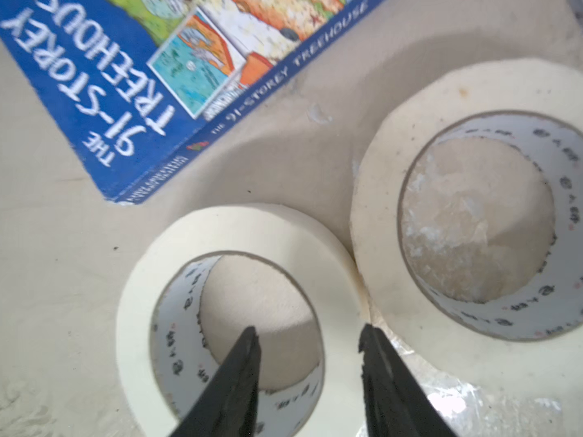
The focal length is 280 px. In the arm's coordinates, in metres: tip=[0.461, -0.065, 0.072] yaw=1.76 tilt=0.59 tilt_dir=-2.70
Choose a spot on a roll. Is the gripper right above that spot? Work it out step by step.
Roll: pixel (144, 307)
Spot straight below the gripper: (320, 327)
Gap right in the image: about -0.079 m
Gap up in the image: about 0.003 m
Image right, in the arm's axes = (cos(yaw), sin(yaw)) = (cos(1.76), sin(1.76)) = (-0.188, 0.982)
Image up, in the arm's axes = (-sin(yaw), cos(yaw)) = (-0.982, -0.188)
Move = gap right * image right + gap up * image up = -0.079 * (-0.188, 0.982) + 0.003 * (-0.982, -0.188) = (0.012, -0.078) m
Target = tip + move = (0.461, -0.065) + (0.012, -0.078) = (0.473, -0.143) m
Distance to move = sqrt(0.012^2 + (-0.078)^2) = 0.079 m
Lined up (within 0.02 m)? 0.079 >= 0.02, so no
